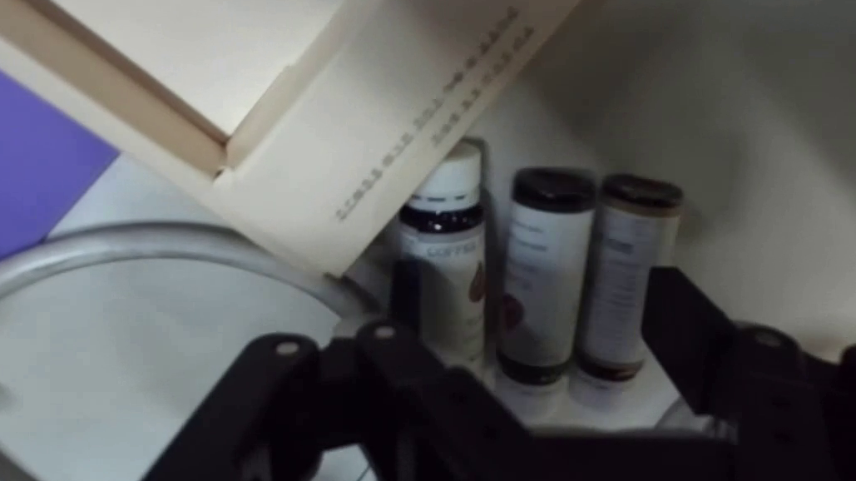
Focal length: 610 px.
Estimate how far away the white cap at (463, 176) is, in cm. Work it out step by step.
Physical size ≈ 2.0 cm
Opposite edges: (433, 211), (481, 157)
Apparent size = √((481 - 433)² + (211 - 157)²) = 72 px
Depth = focal length · physical size / apparent size = 610 · 2.0 / 72 = 16.9 cm
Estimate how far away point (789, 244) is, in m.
0.227
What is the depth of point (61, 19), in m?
0.137
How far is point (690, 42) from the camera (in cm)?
18.4
